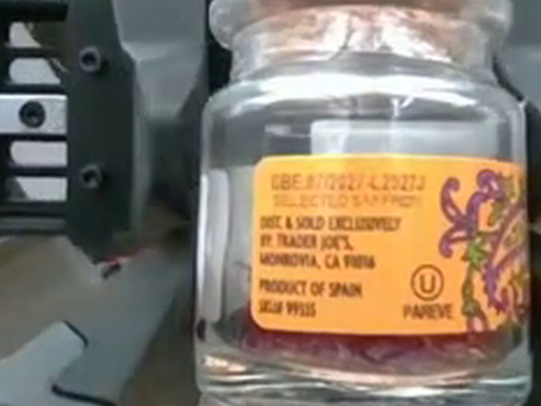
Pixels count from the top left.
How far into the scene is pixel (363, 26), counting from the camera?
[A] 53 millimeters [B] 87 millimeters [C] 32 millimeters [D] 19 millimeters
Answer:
B
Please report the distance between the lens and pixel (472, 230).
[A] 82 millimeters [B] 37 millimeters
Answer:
A
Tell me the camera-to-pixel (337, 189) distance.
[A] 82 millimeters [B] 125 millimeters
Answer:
A
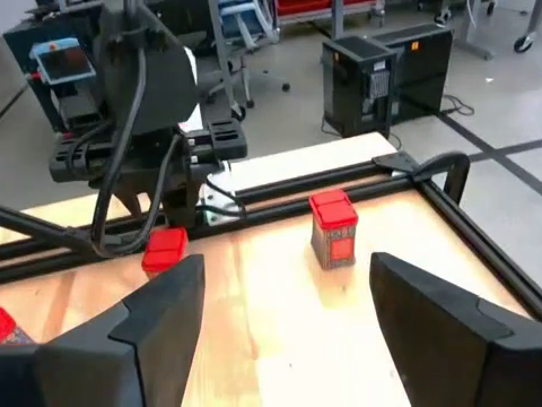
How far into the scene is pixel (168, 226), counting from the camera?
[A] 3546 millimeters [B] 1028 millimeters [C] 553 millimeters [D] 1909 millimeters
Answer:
C
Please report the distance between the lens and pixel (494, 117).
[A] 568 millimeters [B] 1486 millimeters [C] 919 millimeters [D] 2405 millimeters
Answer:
D
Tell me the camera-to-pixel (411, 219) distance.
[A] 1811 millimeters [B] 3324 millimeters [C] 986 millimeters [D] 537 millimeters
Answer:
D
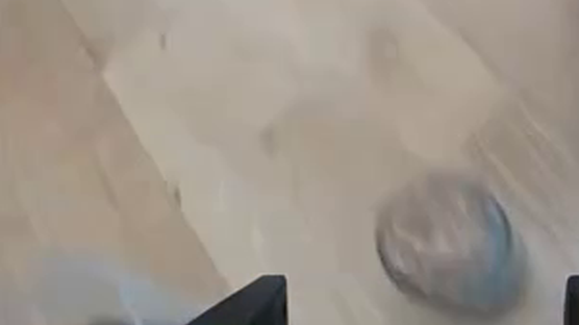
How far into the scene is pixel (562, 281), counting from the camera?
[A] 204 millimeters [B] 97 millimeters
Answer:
A
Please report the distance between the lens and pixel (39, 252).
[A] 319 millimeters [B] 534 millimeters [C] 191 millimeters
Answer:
A
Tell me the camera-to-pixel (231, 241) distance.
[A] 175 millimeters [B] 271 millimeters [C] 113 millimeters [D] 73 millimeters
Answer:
B
